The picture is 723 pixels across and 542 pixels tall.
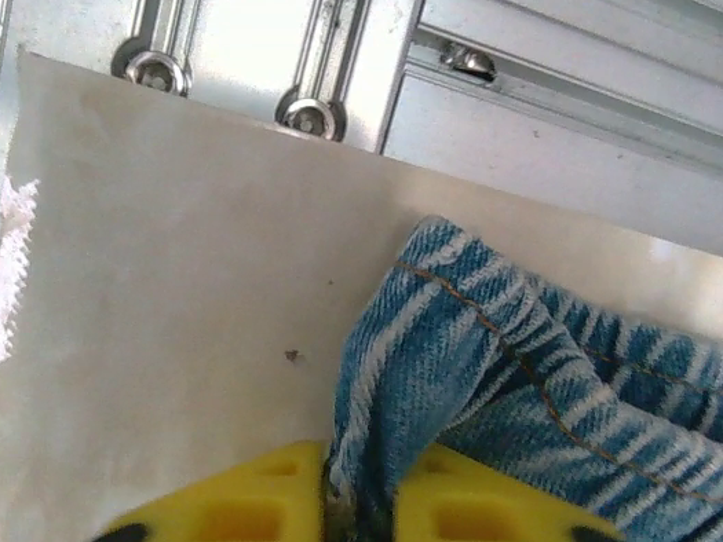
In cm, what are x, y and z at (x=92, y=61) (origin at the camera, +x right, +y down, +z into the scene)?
(-4.5, -3.5, 8.9)

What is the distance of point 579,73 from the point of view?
0.107 m

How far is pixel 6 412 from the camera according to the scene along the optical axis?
8.7 centimetres

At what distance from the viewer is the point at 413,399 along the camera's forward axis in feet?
0.258

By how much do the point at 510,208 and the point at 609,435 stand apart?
0.042 metres

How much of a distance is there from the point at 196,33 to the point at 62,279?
0.047m

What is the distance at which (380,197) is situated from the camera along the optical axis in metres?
0.092

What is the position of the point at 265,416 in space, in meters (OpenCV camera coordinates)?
(-0.017, 0.026, 0.096)

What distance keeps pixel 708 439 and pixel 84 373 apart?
114 mm

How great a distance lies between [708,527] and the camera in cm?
9.9

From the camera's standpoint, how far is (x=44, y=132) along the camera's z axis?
0.080m

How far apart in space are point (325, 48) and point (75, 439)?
8.1cm

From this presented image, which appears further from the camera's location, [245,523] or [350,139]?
[350,139]

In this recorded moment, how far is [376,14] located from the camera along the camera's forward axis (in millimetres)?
99

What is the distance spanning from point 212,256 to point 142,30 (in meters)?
0.040

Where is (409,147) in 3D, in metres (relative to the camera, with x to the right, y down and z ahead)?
(0.009, -0.024, 0.104)

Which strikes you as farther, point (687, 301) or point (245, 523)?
point (687, 301)

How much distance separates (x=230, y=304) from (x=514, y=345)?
0.047 m

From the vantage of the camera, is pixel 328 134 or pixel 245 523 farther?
pixel 328 134

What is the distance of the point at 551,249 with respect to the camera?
0.100 meters

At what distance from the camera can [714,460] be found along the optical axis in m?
0.095
